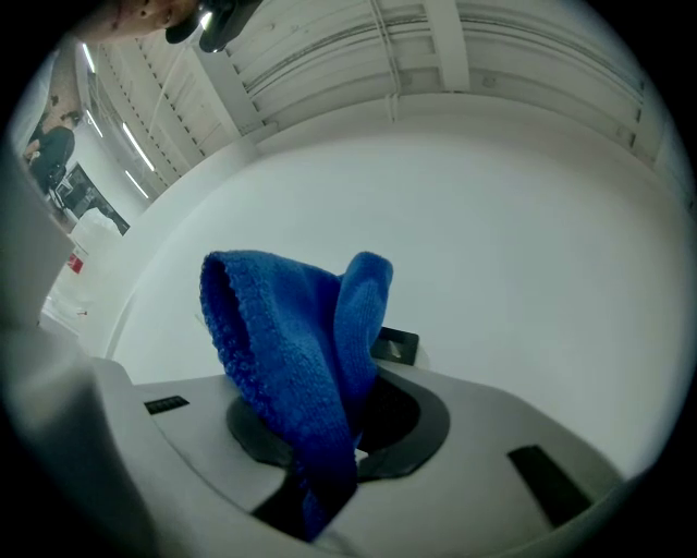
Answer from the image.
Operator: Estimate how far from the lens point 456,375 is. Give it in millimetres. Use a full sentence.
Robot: The camera is separated from point 456,375 by 84 mm.
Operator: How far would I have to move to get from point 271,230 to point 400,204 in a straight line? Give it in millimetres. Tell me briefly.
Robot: Straight-line distance, point 271,230 to point 400,204: 220 mm.
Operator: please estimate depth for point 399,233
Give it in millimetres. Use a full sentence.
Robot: The picture puts point 399,233 at a depth of 170 mm.
